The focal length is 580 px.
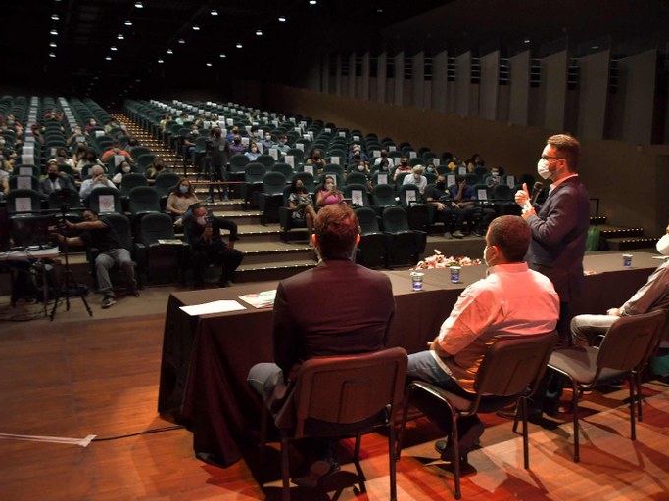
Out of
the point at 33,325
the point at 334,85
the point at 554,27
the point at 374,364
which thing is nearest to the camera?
the point at 374,364

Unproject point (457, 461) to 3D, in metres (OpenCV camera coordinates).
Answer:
(0.55, 0.94, 2.63)

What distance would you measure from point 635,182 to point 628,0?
4311 mm

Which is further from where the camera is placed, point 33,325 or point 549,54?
point 549,54

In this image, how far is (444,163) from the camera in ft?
45.7

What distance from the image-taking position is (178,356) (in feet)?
10.9

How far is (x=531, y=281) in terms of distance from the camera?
2689 mm

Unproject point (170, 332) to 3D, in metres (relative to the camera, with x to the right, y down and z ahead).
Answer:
(-0.97, 0.48, 3.45)

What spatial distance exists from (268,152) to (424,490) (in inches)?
450

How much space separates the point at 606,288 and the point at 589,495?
202 cm

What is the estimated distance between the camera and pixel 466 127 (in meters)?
15.5

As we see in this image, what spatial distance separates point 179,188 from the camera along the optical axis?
8245 mm

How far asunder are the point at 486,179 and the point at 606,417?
884 centimetres

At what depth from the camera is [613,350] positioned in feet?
9.67

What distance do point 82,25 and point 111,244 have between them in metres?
17.3

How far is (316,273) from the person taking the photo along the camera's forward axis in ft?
7.50

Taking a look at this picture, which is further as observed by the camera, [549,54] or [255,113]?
[255,113]

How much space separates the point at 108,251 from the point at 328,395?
5255 millimetres

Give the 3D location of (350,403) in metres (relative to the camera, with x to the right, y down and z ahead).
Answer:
(0.06, 0.60, 2.30)

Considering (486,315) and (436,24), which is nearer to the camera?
(486,315)

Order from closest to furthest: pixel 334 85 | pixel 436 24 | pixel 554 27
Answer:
1. pixel 554 27
2. pixel 436 24
3. pixel 334 85

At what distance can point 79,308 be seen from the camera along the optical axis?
6221 mm

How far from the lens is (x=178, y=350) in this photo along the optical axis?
3316 millimetres
